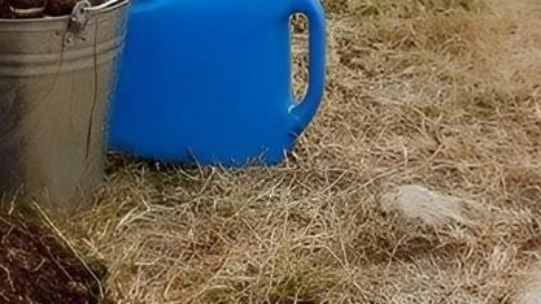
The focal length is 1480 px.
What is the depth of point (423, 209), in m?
2.73
